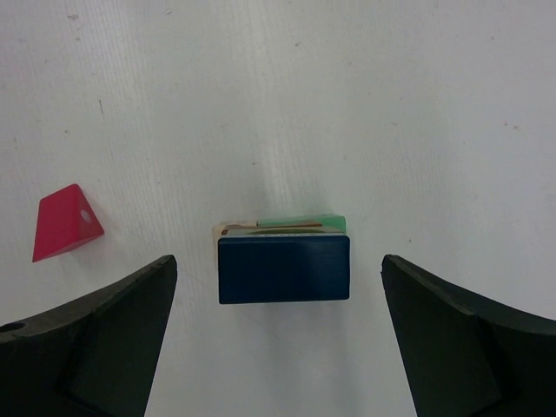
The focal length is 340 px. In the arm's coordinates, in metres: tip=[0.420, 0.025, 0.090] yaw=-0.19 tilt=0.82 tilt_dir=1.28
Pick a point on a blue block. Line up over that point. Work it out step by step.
Blue block: pixel (279, 268)
Going straight down, the gripper lands at: (281, 254)
Offset right in the picture ≈ -0.001 m
Offset up in the picture ≈ -0.007 m
Picture right, in the arm's axes = (cos(yaw), sin(yaw)) = (cos(-0.19), sin(-0.19)) = (0.982, -0.189)
Picture up, in the arm's axes = (-sin(yaw), cos(yaw)) = (0.189, 0.982)
Move = offset right · picture right + offset up · picture up = -0.001 · (0.982, -0.189) + (-0.007) · (0.189, 0.982) = (-0.002, -0.007) m
Goal = tip + move = (0.420, 0.025) + (-0.002, -0.007) = (0.418, 0.018) m
Distance to move = √((-0.002)² + (-0.007)²) = 0.007 m
Lined up before moving (within 0.02 m)? 0.007 < 0.02, so yes
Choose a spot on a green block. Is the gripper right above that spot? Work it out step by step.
Green block: pixel (328, 217)
Going straight down, the gripper lands at: (281, 254)
Offset right in the picture ≈ 0.043 m
Offset up in the picture ≈ 0.008 m
Picture right, in the arm's axes = (cos(yaw), sin(yaw)) = (cos(-0.19), sin(-0.19)) = (0.982, -0.189)
Picture up, in the arm's axes = (-sin(yaw), cos(yaw)) = (0.189, 0.982)
Move = offset right · picture right + offset up · picture up = 0.043 · (0.982, -0.189) + 0.008 · (0.189, 0.982) = (0.044, 0.000) m
Goal = tip + move = (0.420, 0.025) + (0.044, 0.000) = (0.464, 0.025) m
Distance to move = √(0.044² + 0.000²) = 0.044 m
Lined up (within 0.02 m)? 0.044 ≥ 0.02, so no
